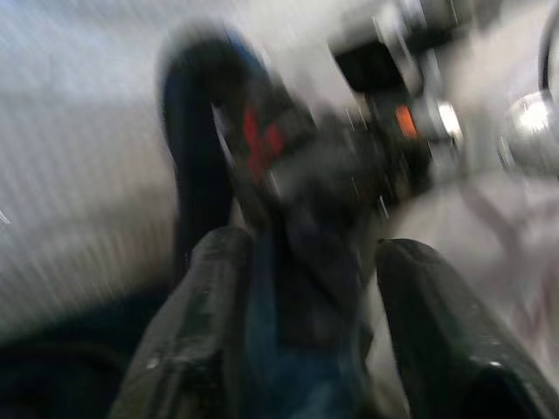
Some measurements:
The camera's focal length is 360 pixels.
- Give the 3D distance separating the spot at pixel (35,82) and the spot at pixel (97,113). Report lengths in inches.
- 1.2 inches
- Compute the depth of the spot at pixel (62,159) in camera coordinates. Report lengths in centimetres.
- 20.3 centimetres
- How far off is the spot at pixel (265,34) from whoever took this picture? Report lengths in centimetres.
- 25.2 centimetres
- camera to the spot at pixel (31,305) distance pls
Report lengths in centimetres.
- 23.9 centimetres
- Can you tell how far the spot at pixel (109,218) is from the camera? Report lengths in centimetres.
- 24.0 centimetres
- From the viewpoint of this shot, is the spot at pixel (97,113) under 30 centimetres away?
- Yes
